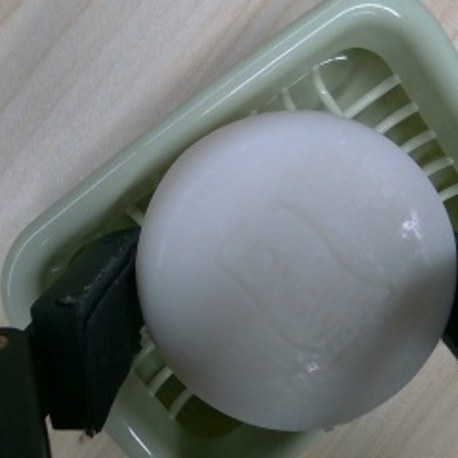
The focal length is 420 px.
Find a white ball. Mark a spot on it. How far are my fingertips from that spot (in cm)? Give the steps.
Where the fingertips would meet: at (285, 256), depth ≈ 11.4 cm
White ball: at (296, 247), depth ≈ 7.2 cm
Ahead = object depth − fingertip depth = 7.2 − 11.4 = -4.2 cm
Right of the fingertips ≈ -0.2 cm
Down from the fingertips ≈ -0.4 cm
Straight-line distance = √(ahead² + right² + down²) = √((-4.2)² + (-0.2)² + (-0.4)²) = 4.2 cm
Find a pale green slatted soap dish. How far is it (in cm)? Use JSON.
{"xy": [363, 62], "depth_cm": 11.8}
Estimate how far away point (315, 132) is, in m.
0.073
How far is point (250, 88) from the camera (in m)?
0.101
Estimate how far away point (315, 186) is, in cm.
7.1
